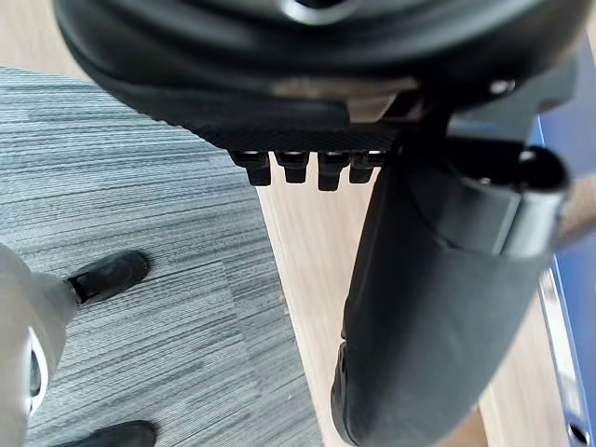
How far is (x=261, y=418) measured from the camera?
62.7 centimetres

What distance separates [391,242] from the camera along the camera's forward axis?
49 millimetres

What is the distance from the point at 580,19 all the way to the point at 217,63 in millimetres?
56

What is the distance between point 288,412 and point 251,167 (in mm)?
691

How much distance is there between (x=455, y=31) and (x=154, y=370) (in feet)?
2.158

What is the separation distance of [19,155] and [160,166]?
21.7 cm

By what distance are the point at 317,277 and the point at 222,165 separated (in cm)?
33.5

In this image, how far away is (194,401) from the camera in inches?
22.24

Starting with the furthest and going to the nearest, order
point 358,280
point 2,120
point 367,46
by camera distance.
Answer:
point 2,120
point 358,280
point 367,46

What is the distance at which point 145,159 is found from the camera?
0.560 metres

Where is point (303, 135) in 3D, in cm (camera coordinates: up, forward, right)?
(2.5, 6.8, -0.2)

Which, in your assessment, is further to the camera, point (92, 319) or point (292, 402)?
point (292, 402)

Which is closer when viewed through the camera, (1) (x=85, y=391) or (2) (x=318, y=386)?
(1) (x=85, y=391)

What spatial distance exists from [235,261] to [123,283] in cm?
21.0

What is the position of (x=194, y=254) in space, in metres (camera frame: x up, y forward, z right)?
(-0.038, 0.588, -0.245)

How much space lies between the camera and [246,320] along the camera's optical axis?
24.78 inches

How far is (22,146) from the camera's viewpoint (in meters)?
0.471

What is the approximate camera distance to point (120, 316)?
51.9 centimetres

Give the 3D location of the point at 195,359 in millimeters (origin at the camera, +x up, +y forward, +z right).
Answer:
(-253, 573, -237)

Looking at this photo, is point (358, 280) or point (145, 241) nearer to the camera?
point (358, 280)

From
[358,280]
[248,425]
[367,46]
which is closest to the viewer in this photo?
[367,46]

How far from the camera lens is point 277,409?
646 mm

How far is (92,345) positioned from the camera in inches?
19.48
